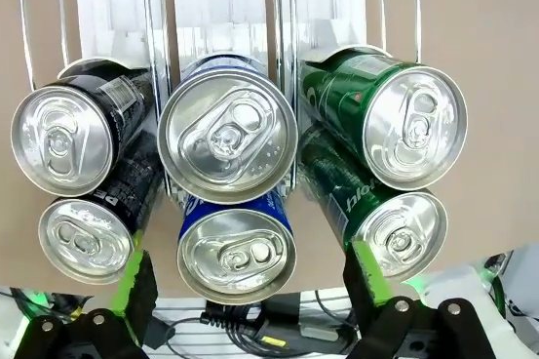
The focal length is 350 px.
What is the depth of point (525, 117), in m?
0.27
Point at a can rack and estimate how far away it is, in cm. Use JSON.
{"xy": [284, 40], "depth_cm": 24.1}
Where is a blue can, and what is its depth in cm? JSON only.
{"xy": [237, 249], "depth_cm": 14.1}
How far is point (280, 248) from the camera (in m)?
0.14
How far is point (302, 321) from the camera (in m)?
0.52
